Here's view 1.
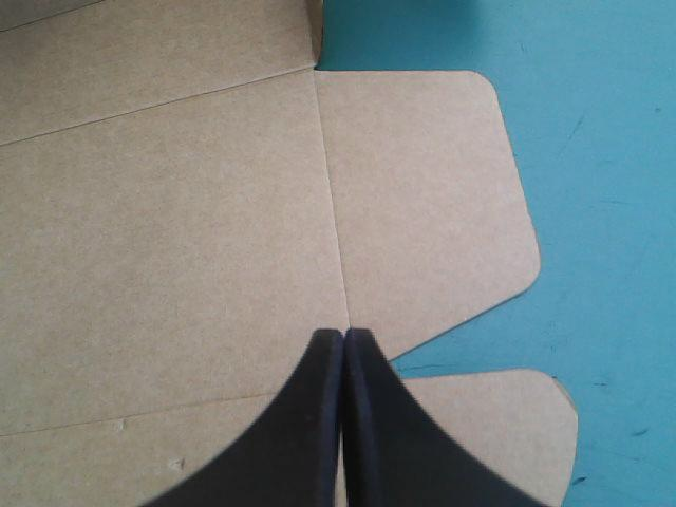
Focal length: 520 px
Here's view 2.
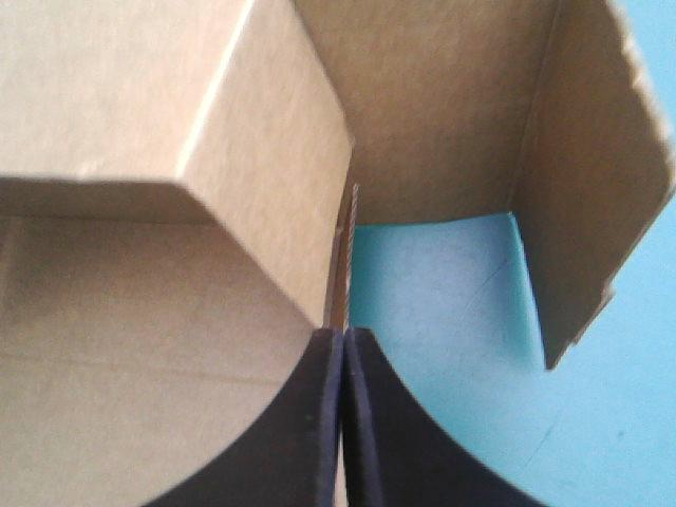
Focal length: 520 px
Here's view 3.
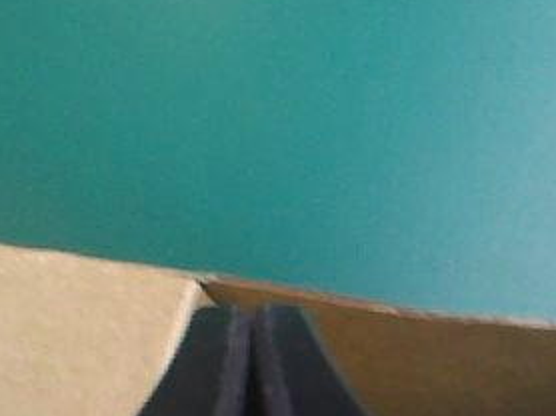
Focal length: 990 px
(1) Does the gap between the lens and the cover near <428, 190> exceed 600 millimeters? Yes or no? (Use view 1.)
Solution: No.
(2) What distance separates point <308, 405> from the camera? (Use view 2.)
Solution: 85 millimeters.
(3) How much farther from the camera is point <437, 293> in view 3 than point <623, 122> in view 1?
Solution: 126 millimeters.
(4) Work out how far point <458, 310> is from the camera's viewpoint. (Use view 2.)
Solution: 320 millimeters.
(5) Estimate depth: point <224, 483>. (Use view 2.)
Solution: 63 millimeters.
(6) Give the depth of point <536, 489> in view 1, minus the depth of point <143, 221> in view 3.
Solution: -205 millimeters.
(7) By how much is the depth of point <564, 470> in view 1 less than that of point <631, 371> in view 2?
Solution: 71 millimeters.
